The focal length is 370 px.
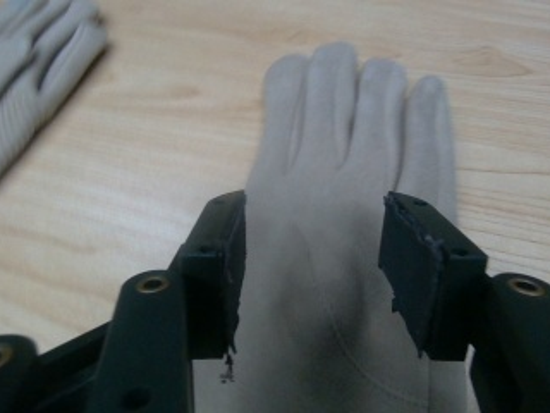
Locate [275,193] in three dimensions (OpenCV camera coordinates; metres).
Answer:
(0.000, -0.005, 0.151)

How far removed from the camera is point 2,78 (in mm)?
177

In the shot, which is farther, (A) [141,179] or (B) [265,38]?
(B) [265,38]

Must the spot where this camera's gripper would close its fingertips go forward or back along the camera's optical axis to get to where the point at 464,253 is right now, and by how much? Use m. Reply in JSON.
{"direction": "back", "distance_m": 0.043}

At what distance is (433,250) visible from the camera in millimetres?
71

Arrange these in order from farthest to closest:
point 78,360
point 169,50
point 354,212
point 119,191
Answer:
point 169,50, point 119,191, point 354,212, point 78,360

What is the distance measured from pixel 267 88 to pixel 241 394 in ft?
0.47

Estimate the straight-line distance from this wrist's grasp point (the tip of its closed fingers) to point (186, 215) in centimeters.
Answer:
6.2

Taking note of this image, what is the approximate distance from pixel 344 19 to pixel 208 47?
0.08m

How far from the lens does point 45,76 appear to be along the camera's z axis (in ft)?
0.62

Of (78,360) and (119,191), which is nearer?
(78,360)

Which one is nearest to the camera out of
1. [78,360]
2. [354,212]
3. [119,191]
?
[78,360]

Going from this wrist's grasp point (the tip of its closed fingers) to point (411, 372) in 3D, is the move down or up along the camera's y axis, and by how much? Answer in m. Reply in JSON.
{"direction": "down", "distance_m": 0.037}

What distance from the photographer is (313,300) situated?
0.377ft

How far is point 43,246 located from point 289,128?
114mm

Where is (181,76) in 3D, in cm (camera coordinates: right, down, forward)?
(-5.0, -7.0, 20.1)

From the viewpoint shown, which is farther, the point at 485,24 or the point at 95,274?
the point at 485,24

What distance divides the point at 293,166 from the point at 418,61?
102 mm

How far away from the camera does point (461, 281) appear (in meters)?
0.07

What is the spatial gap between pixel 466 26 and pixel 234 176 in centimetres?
16.9

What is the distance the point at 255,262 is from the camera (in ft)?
0.42

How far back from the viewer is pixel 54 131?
18.2cm

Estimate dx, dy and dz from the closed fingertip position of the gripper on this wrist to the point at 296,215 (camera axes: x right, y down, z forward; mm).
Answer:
(-2, -3, 28)

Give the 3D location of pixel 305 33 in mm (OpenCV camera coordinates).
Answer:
(18, -101, 218)

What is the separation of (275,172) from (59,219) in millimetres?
92

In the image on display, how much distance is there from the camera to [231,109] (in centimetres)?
18.6

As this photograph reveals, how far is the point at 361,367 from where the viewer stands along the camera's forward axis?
9.8 centimetres
